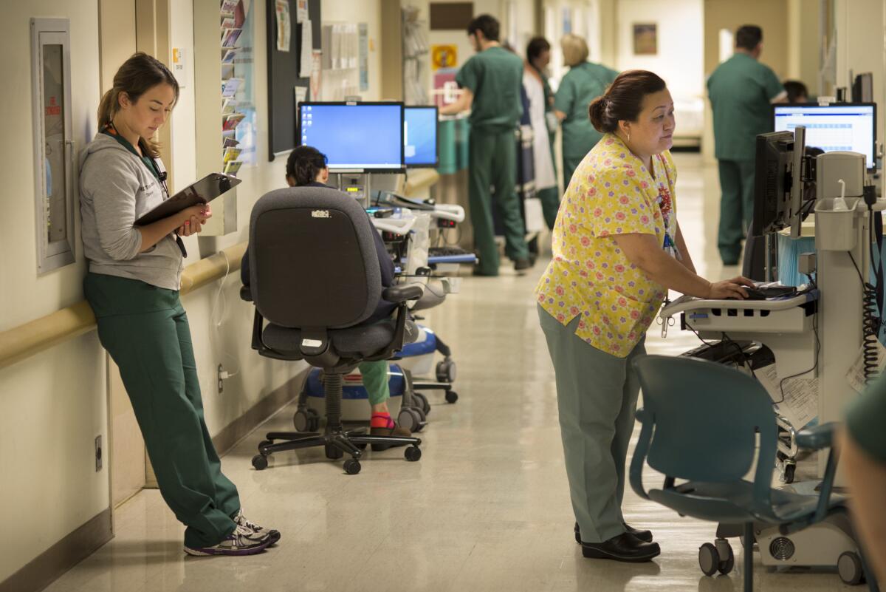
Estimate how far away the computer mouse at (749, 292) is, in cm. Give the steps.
Opposite edges: (731, 297), (765, 298)
Real span ~ 9.5 cm
Span in the image = sqrt((765 - 731)**2 + (298 - 297)**2) = 34 px
Focal length ~ 2370 px
Depth = focal length * real span / span in the image = 2370 * 9.5 / 34 = 662.2 cm
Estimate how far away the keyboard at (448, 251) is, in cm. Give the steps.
Opposite edges: (428, 252), (472, 252)
Real span ~ 21.3 cm
Span in the image = 472 - 428 = 44 px
Depth = focal length * real span / span in the image = 2370 * 21.3 / 44 = 1147.3 cm
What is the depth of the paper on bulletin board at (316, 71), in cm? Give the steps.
Opposite edges: (316, 49), (316, 100)
Real span ~ 26.8 cm
Span in the image = 100 - 49 = 51 px
Depth = focal length * real span / span in the image = 2370 * 26.8 / 51 = 1245.4 cm
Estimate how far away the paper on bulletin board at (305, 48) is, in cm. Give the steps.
Opposite edges: (308, 19), (306, 77)
Real span ~ 28.4 cm
Span in the image = sqrt((308 - 306)**2 + (77 - 19)**2) = 58 px
Depth = focal length * real span / span in the image = 2370 * 28.4 / 58 = 1160.5 cm
